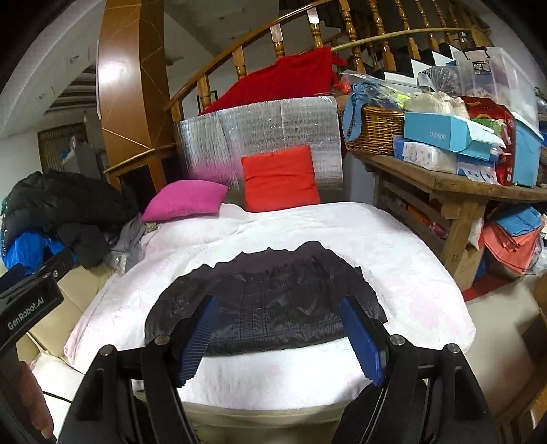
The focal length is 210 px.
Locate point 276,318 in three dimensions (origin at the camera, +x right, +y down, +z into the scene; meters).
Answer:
(-0.001, 0.147, 0.378)

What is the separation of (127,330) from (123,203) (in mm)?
613

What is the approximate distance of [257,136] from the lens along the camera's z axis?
42.72 inches

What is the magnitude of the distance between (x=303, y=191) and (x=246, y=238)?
0.443 meters

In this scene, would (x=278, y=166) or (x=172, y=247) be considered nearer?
(x=172, y=247)

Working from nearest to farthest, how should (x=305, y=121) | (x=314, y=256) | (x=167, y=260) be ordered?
(x=314, y=256) < (x=167, y=260) < (x=305, y=121)

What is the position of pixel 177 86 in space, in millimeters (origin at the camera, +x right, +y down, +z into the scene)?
(-2004, -3126, 3038)

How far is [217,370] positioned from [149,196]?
41.10 inches

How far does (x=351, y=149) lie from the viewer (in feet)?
2.886

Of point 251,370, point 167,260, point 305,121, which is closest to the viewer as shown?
point 251,370

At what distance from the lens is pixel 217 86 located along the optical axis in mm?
3243

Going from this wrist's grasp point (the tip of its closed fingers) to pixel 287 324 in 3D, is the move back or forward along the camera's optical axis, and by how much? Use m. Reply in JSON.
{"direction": "forward", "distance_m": 0.236}

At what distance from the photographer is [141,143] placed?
0.880 metres

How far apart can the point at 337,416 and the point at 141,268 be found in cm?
81.0

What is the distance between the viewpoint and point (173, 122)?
1.058m

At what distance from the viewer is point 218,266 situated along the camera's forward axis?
0.596m

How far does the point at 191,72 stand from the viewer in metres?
2.919

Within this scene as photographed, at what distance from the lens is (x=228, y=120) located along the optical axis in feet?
3.349

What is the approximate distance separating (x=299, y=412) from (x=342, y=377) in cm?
10.4

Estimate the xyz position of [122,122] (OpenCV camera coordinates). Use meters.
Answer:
(-0.868, -0.668, 0.798)

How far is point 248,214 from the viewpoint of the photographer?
95.9 centimetres

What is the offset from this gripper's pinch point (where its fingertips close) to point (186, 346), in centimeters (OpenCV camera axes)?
(-3.6, 0.5, -6.0)

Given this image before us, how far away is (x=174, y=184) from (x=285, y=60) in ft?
3.018

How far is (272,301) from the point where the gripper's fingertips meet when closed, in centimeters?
29.3

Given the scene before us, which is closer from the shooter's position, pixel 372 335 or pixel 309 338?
pixel 372 335

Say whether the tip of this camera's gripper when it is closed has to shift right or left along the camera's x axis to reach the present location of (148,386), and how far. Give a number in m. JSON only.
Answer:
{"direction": "left", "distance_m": 0.042}
